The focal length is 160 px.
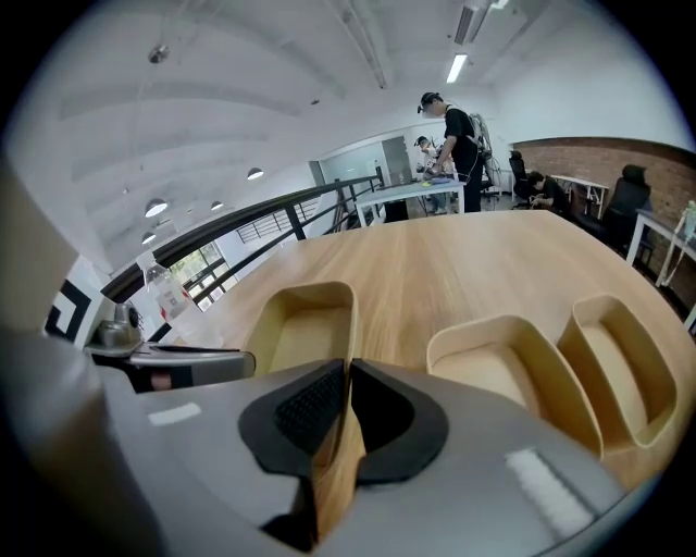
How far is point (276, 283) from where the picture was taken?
44.3cm

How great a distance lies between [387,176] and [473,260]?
6.221m

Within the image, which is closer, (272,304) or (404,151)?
(272,304)

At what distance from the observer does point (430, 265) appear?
302mm

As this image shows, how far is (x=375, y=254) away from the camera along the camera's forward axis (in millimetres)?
414

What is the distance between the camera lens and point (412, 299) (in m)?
0.241

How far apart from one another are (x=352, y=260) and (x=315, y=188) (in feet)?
3.737

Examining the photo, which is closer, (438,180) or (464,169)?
(464,169)

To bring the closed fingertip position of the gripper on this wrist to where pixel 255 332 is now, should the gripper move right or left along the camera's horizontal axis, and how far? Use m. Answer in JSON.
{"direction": "left", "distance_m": 0.085}

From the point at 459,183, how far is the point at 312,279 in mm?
1842

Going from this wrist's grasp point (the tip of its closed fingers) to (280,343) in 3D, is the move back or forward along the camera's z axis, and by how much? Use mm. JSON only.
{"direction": "forward", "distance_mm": 50}

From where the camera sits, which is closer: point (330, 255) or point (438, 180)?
point (330, 255)

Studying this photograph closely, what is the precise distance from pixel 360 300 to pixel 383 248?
0.206 metres

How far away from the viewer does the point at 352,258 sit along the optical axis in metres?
0.431

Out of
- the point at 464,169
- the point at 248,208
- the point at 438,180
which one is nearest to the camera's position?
the point at 248,208

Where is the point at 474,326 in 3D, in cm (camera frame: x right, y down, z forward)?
(12.5, 4.7, 13.4)

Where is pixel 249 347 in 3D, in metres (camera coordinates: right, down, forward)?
(-0.096, 0.067, 0.140)

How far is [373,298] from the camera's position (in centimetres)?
27.2

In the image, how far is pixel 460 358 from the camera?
144 millimetres

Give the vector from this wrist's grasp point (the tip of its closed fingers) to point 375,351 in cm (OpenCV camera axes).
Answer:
(4.1, 3.5, 8.1)

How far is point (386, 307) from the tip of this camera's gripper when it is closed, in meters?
0.155

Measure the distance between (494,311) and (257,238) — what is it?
25.809 ft

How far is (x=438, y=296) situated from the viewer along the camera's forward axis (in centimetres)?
22.9

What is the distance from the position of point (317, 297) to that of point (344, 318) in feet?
0.117

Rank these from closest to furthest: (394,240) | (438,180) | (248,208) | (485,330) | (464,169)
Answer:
(485,330) → (394,240) → (248,208) → (464,169) → (438,180)

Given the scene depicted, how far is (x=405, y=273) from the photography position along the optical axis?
306 millimetres

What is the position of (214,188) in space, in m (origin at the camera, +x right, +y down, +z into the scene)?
(-5.608, -3.823, 5.268)
